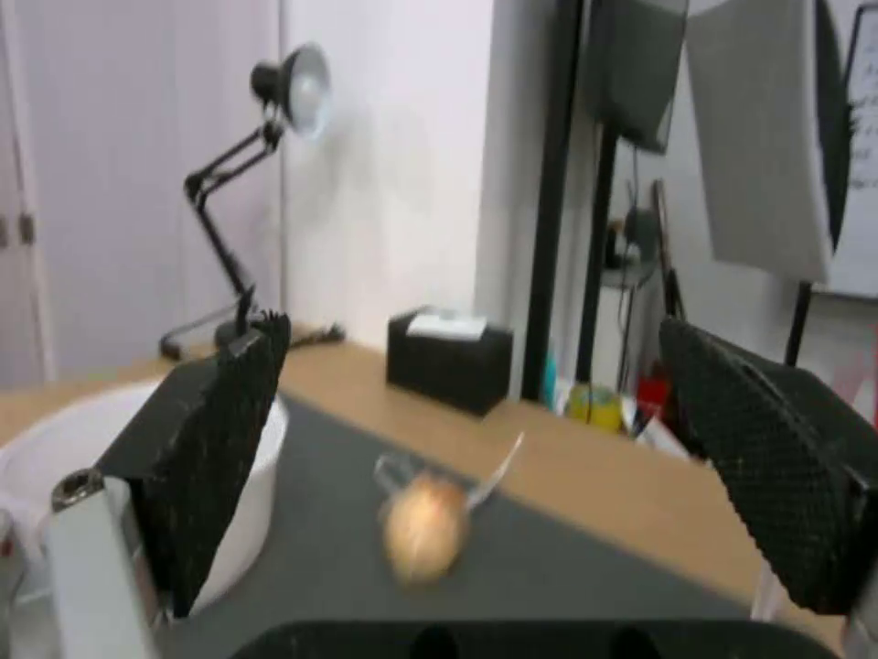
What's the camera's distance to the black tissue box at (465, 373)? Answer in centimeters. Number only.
75
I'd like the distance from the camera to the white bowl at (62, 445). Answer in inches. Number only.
17
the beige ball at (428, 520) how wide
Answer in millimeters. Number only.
81
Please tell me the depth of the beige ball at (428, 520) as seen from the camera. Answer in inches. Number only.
17
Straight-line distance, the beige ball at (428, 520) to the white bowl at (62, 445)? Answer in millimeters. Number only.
359
